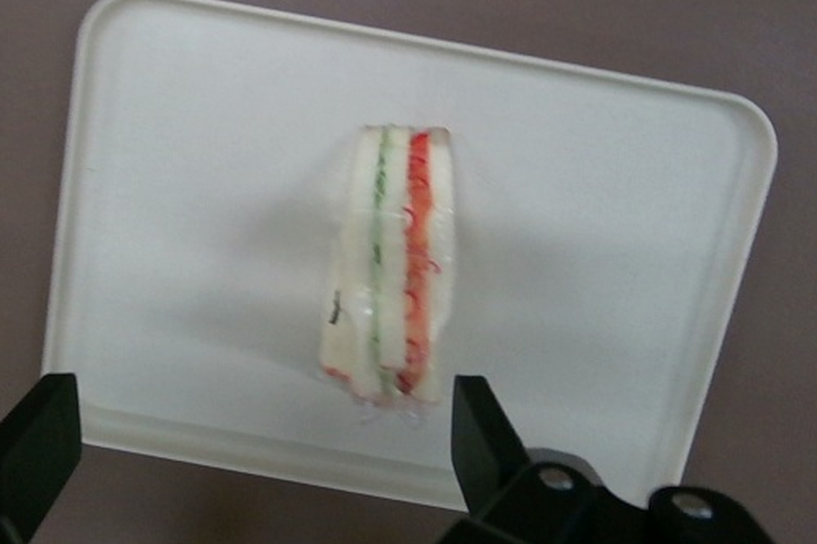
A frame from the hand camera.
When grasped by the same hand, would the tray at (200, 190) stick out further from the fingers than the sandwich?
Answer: yes
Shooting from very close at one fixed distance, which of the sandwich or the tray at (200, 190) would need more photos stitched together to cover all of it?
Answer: the tray
